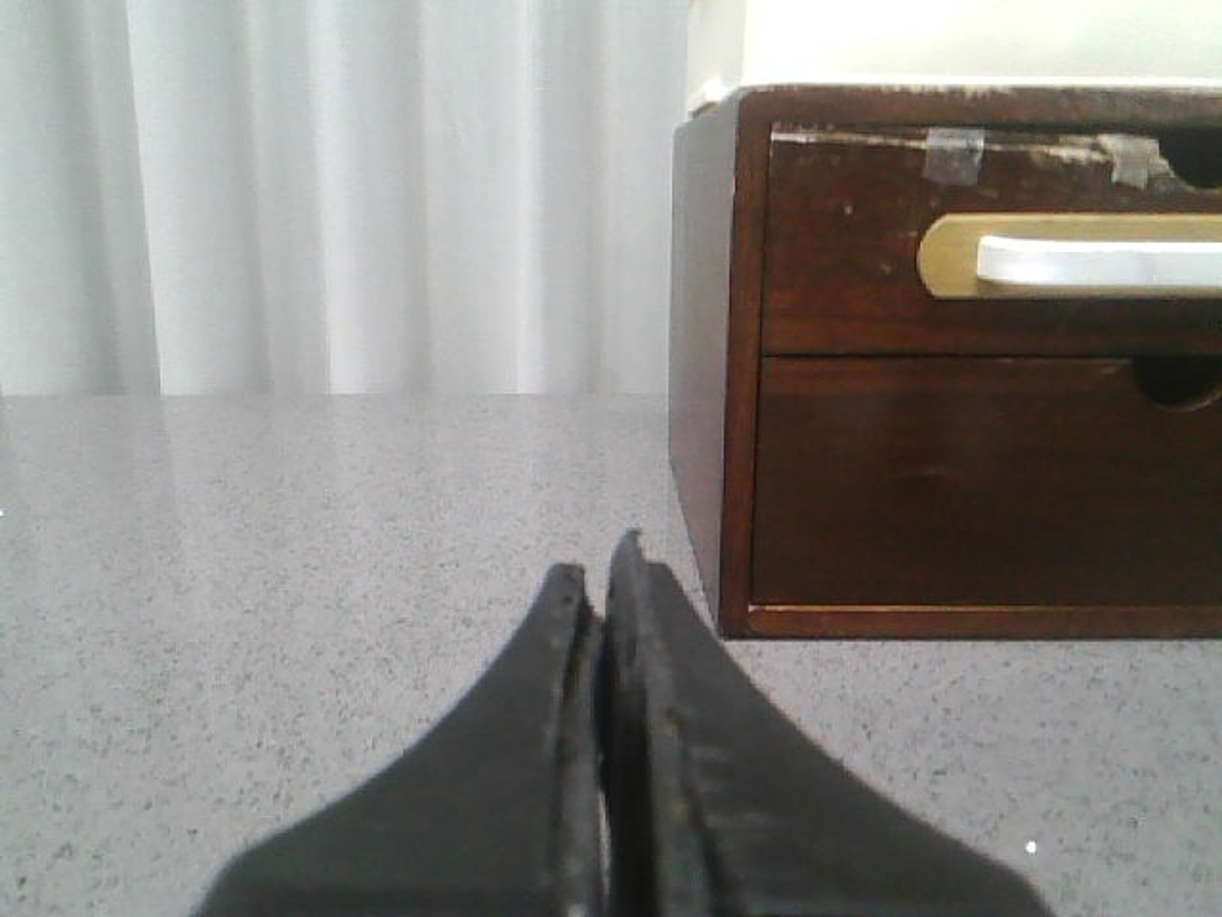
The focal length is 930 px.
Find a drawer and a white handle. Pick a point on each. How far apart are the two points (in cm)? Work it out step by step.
Drawer: at (936, 478), depth ≈ 36.2 cm
White handle: at (1024, 262), depth ≈ 31.5 cm
Gap in the image plane ≈ 7.6 cm
Depth gap = 36.2 − 31.5 = 4.7 cm
Distance = √(gap in the image plane² + depth gap²) = √(7.6² + 4.7²) = 8.9 cm
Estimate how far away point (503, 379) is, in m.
0.793
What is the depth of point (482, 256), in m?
0.760
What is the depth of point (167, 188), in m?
0.740
